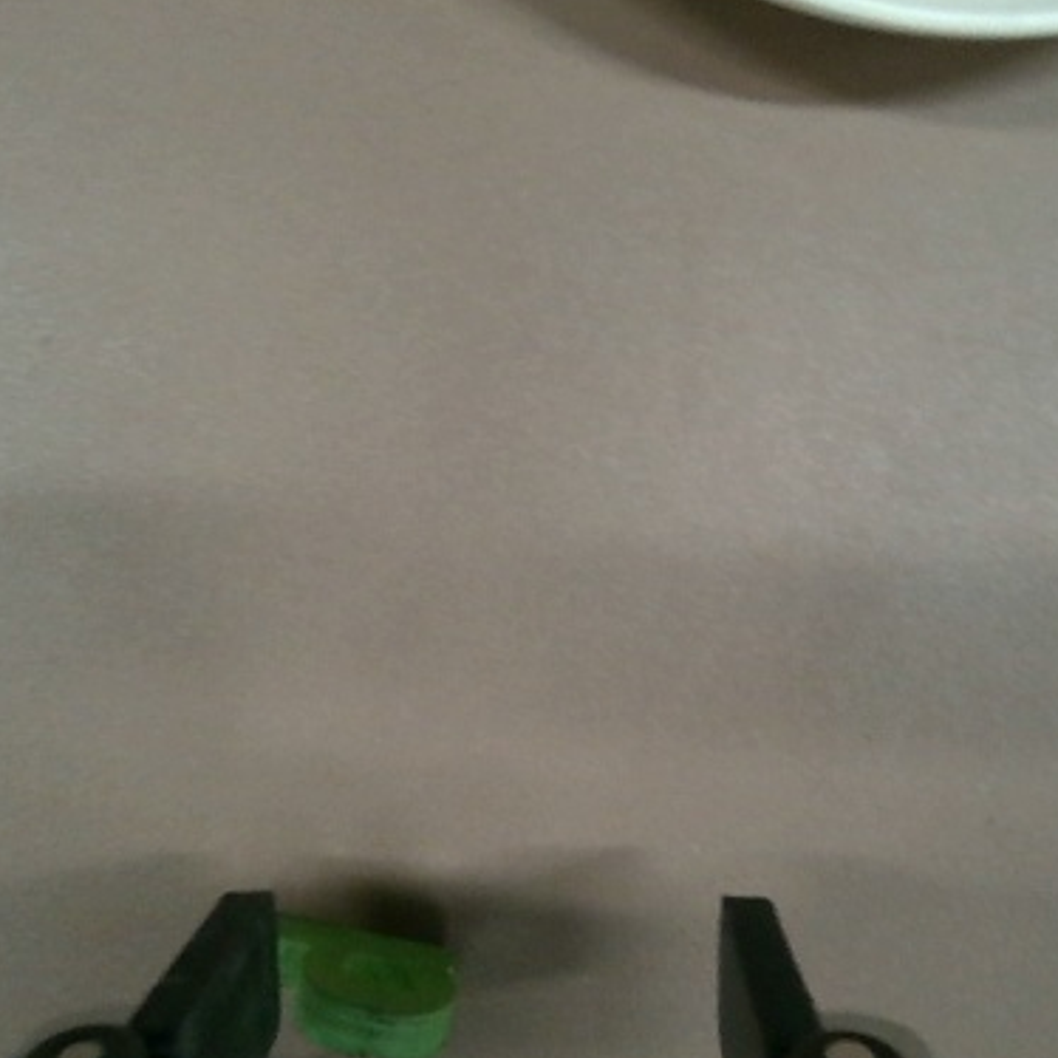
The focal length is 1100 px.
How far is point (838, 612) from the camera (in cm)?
18.1
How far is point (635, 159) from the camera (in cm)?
17.2
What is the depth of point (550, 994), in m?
0.180
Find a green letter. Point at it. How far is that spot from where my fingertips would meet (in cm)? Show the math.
Where the fingertips would meet: at (494, 984), depth ~ 16.4 cm
Green letter: at (363, 985), depth ~ 16.0 cm
Ahead = object depth - fingertip depth = 16.0 - 16.4 = -0.4 cm
Right of the fingertips ~ -1.9 cm
Down from the fingertips ~ -0.1 cm
Distance = sqrt(ahead**2 + right**2 + down**2) = sqrt((-0.4)**2 + (-1.9)**2 + (-0.1)**2) = 1.9 cm
